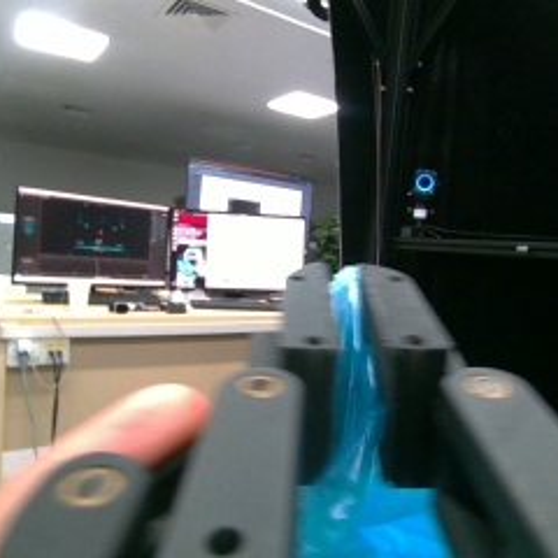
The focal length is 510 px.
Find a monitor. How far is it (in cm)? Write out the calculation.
Location: (89, 238)
Opposite edges: (15, 234), (166, 243)
Span in the image = √((166 - 15)² + (243 - 234)²) = 151 px
True span ≈ 59.7 cm
Distance from the camera = focal length · true span / span in the image = 510 · 59.7 / 151 = 201.6 cm
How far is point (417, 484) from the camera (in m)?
0.08
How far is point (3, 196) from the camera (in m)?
4.65
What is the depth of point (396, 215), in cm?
164.4
